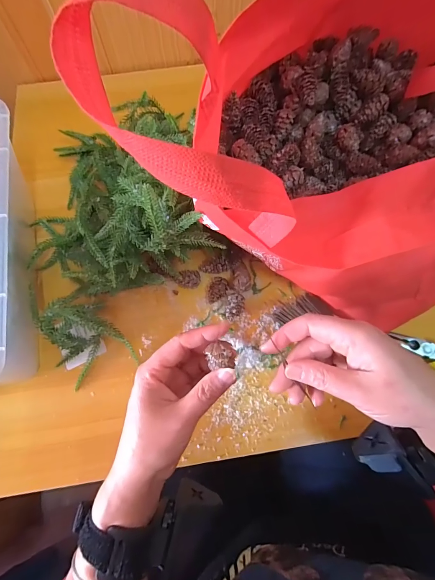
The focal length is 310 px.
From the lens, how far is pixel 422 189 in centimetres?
27.9

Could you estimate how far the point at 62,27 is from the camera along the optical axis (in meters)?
0.127

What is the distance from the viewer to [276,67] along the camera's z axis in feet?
1.224

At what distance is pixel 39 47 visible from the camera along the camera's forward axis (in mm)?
487

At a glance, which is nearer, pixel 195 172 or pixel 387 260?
pixel 195 172

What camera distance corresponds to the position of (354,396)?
0.212m

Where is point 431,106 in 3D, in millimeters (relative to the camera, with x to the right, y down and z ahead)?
(234, -201, 340)

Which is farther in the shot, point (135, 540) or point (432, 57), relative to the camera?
point (432, 57)

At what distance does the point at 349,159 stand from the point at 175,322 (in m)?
0.282

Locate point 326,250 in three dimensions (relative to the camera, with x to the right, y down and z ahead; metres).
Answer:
(0.092, -0.034, 0.261)

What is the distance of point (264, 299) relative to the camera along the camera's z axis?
1.268ft

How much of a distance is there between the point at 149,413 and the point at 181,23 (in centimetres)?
22.8

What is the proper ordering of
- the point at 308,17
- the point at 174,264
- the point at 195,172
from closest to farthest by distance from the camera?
1. the point at 195,172
2. the point at 308,17
3. the point at 174,264

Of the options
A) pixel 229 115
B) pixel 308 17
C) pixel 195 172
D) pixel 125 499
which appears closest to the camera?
pixel 195 172

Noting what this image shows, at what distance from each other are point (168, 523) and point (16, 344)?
26.4cm

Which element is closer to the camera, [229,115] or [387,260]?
[387,260]

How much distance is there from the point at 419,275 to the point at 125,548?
1.120ft

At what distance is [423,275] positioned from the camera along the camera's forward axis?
30.9 centimetres

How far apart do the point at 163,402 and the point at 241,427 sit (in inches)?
5.57

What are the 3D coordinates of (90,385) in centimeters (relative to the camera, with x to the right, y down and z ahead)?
(-14.5, 10.9, 35.5)

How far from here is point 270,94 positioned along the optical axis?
35.9 centimetres

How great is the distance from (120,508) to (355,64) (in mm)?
485

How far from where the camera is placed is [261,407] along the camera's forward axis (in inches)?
13.60
